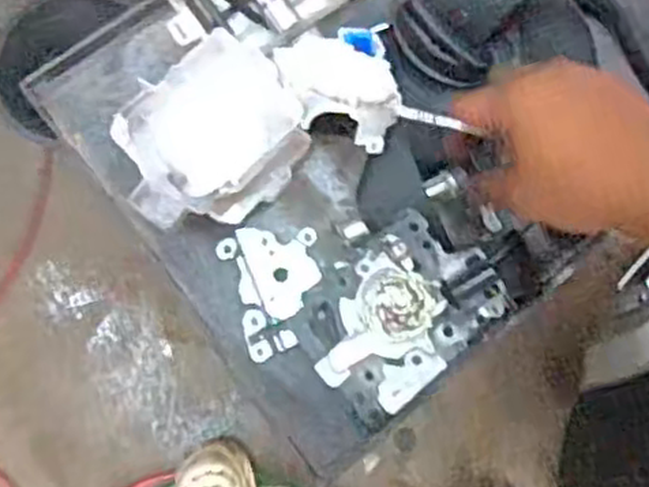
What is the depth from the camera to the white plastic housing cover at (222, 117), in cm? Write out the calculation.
Edge pixels: (128, 200), (290, 88)
True size across the view ≈ 12.4 cm
Apparent size = √((290 - 128)² + (200 - 88)²) = 197 px
Focal length ≈ 820 px
Depth = focal length · true size / apparent size = 820 · 12.4 / 197 = 51.6 cm
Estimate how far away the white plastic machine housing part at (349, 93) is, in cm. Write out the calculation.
Edge pixels: (272, 51), (400, 102)
True size across the view ≈ 9.0 cm
Apparent size = √((400 - 272)² + (102 - 51)²) = 138 px
Depth = focal length · true size / apparent size = 820 · 9.0 / 138 = 53.5 cm
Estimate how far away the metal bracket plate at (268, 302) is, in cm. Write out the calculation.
Edge pixels: (257, 228), (257, 363)
True size across the view ≈ 8.6 cm
Apparent size = 363 - 228 = 135 px
Depth = focal length · true size / apparent size = 820 · 8.6 / 135 = 52.2 cm
